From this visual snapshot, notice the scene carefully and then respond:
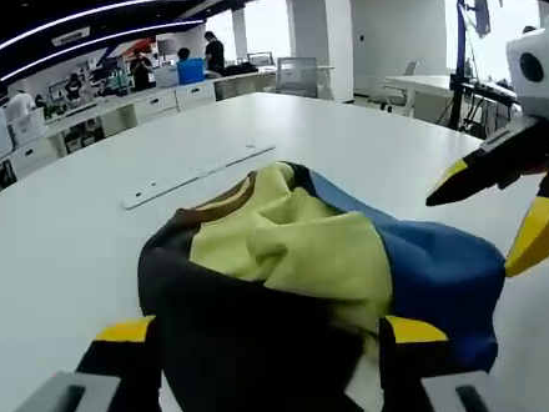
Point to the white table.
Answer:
(19,254)

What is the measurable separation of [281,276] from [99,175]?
20.07 inches

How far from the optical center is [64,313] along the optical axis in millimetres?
183

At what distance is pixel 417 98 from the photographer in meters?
2.017

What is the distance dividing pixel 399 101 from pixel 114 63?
211.20 inches

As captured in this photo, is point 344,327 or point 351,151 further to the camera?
point 351,151

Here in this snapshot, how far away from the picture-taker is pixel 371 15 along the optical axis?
3727 millimetres

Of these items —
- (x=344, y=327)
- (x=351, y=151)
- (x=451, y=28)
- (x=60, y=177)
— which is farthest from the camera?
(x=451, y=28)

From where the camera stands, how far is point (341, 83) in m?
4.069

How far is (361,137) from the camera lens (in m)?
0.516

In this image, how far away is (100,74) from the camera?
4252 mm

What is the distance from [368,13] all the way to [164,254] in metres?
5.390

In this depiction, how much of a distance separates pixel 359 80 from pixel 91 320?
5412 millimetres

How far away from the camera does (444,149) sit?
1.512 ft

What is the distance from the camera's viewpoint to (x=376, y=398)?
0.122 metres

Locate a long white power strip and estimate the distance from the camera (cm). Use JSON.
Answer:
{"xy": [194, 174], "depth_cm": 41.3}

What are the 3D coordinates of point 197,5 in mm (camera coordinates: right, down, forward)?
(-1926, -5178, 5136)

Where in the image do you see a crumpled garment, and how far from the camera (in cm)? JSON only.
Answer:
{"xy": [293, 279], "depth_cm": 15.1}

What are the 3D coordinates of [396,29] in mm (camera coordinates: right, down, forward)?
(2187, -3154, 3560)

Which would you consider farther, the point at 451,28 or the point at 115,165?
the point at 451,28
